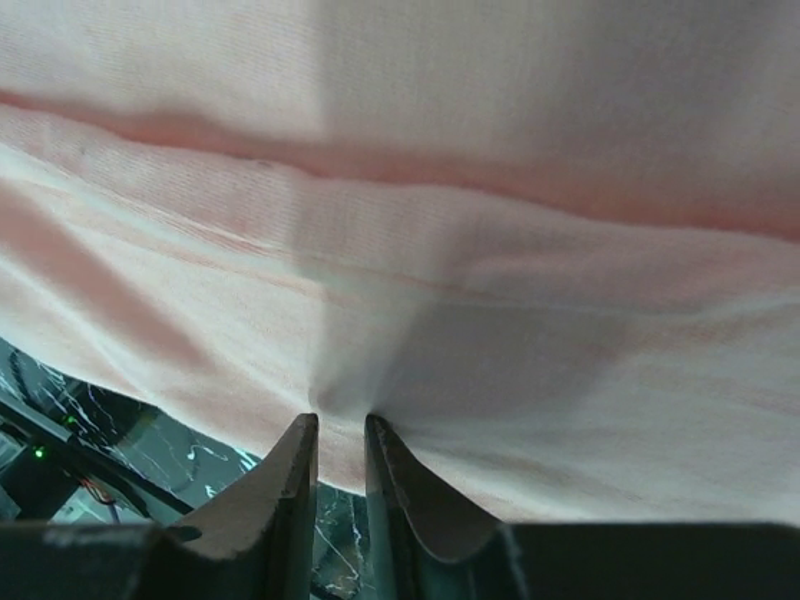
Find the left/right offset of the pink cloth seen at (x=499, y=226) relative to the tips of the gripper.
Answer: 2.6 cm right.
